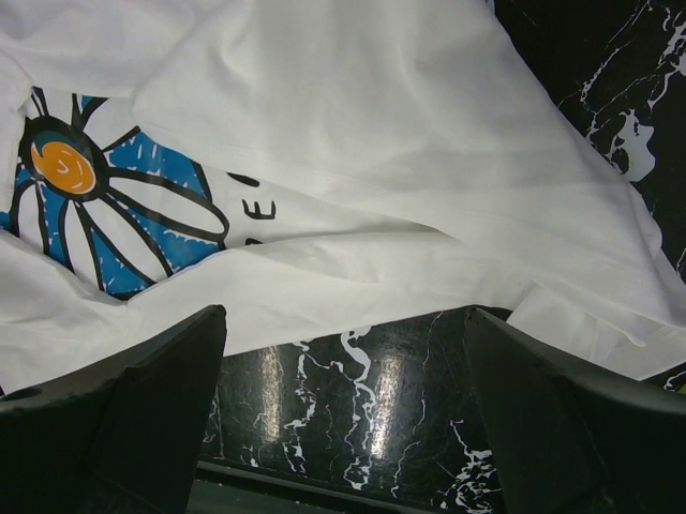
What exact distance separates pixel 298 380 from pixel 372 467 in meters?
0.119

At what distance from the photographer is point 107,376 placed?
85 mm

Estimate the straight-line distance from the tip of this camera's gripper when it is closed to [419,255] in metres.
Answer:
0.121

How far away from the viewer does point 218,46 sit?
21.7cm

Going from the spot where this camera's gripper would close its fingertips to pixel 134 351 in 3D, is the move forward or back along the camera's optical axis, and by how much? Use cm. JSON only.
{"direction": "back", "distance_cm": 4.9}

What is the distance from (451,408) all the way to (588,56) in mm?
259

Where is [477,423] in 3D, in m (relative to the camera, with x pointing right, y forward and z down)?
(0.106, 0.340, 0.132)

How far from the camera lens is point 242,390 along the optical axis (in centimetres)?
37.0

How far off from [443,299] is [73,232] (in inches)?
10.94

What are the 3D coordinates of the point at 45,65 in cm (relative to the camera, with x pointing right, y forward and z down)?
(-18.7, 25.7, -12.1)

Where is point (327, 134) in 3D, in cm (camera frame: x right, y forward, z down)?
(-1.1, 23.5, -7.1)

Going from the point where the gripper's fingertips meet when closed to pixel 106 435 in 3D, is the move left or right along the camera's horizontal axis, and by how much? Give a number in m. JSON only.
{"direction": "left", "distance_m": 0.042}

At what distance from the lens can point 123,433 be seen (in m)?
0.081

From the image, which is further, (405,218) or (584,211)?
(405,218)

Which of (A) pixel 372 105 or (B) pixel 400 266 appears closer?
(A) pixel 372 105

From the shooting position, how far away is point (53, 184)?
0.297 m

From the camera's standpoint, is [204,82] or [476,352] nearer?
[476,352]

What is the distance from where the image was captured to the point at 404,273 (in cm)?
26.9

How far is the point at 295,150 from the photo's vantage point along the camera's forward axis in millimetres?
240

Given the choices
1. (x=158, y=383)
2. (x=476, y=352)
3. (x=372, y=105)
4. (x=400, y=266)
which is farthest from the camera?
(x=400, y=266)

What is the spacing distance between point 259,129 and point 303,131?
0.025 m

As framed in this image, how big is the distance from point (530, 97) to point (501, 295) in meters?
0.125

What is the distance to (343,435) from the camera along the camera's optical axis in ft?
1.232

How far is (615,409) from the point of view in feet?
0.212

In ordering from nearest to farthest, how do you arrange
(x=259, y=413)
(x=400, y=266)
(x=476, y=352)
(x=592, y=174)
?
(x=476, y=352)
(x=592, y=174)
(x=400, y=266)
(x=259, y=413)

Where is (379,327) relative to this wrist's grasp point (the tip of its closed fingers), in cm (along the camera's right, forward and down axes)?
(2.6, 16.1, 2.9)

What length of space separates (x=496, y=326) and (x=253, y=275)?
0.205 meters
